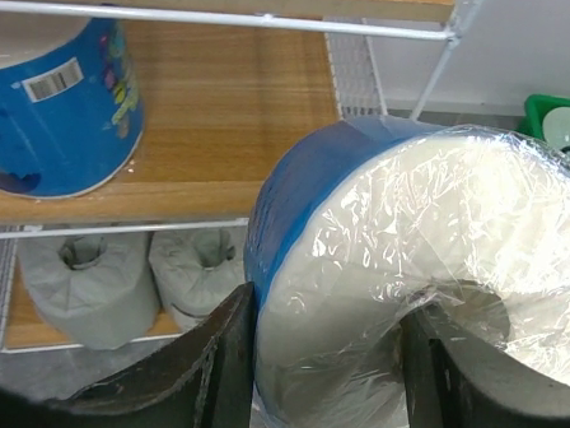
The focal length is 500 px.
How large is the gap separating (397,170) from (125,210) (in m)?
0.225

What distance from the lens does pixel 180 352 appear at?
95 mm

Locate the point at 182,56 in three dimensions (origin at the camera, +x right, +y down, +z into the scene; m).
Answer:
(-0.072, -0.112, 0.370)

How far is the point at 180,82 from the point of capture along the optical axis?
35.8cm

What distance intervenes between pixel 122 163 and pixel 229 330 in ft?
0.772

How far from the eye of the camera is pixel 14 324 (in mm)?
503

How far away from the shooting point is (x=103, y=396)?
0.237 ft

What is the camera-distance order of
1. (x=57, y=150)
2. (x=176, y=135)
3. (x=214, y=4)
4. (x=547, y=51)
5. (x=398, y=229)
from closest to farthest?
(x=398, y=229) → (x=214, y=4) → (x=57, y=150) → (x=176, y=135) → (x=547, y=51)

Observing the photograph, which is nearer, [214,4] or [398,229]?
[398,229]

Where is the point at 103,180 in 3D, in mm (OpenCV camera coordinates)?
(-107, -20, 310)

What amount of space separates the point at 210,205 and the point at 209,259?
136mm

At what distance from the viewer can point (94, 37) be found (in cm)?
24.4

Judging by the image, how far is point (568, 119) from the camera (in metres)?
0.653

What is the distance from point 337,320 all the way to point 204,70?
0.282 m

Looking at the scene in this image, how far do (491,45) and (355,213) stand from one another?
2.039 feet

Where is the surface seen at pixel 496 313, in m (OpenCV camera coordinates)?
(0.058, 0.027, 0.129)

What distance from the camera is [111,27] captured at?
0.838 feet

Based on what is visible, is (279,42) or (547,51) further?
(547,51)

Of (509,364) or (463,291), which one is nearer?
(509,364)

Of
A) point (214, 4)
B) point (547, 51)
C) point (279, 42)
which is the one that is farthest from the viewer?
point (547, 51)

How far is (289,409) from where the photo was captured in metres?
0.128

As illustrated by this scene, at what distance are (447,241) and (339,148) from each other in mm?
40

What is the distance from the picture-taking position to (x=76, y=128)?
266mm
